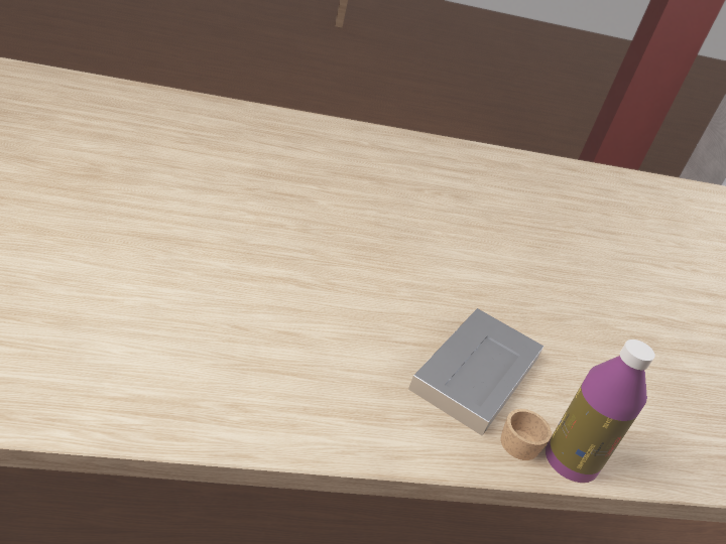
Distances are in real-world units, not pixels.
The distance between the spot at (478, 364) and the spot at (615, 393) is 193 millimetres.
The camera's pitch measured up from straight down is 54°.
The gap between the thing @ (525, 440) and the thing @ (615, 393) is 5 millimetres.
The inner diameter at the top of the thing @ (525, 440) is 43 millimetres.
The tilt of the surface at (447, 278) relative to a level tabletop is 0°.
